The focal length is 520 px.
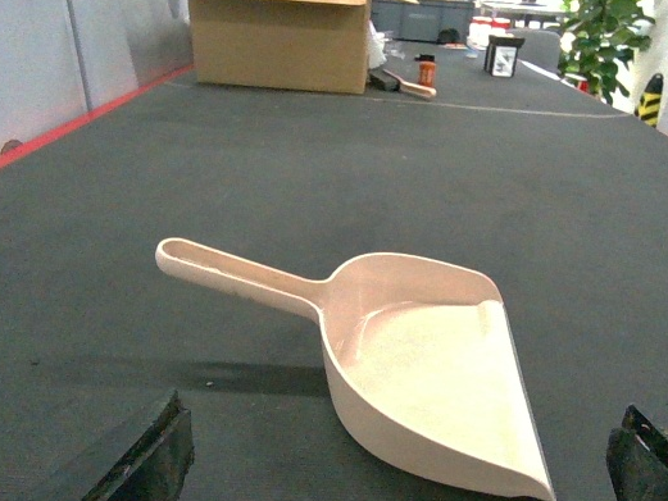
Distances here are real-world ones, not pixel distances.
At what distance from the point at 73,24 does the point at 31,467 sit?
101.3cm

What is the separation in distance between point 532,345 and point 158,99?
1.129 meters

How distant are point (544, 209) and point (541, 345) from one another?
1.195 feet

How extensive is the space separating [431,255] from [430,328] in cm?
16.1

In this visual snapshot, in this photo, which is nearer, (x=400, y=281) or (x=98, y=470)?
(x=98, y=470)

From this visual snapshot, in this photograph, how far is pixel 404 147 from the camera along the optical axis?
3.337ft

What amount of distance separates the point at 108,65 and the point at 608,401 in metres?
1.243

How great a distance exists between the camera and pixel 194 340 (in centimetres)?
44.9

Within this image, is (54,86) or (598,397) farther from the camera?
(54,86)

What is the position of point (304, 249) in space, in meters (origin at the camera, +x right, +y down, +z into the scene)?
(-0.034, -0.001, 0.616)

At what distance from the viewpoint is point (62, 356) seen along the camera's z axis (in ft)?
1.396

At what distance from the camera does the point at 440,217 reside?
72.1 centimetres

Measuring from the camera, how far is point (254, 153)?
37.37 inches

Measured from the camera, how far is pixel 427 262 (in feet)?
1.614

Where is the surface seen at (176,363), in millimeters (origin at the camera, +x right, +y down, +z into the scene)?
(-128, 92, 422)

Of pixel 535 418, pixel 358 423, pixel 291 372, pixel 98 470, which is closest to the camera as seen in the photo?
pixel 98 470

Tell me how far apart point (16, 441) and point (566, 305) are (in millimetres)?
489

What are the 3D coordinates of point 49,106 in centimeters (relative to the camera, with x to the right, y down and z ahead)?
(-54.5, -27.5, 103.7)

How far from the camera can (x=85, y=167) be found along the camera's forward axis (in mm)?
846

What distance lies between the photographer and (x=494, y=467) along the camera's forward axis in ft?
0.975

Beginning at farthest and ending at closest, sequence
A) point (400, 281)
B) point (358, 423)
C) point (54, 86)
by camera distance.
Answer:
point (54, 86)
point (400, 281)
point (358, 423)

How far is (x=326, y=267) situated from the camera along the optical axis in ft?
1.890
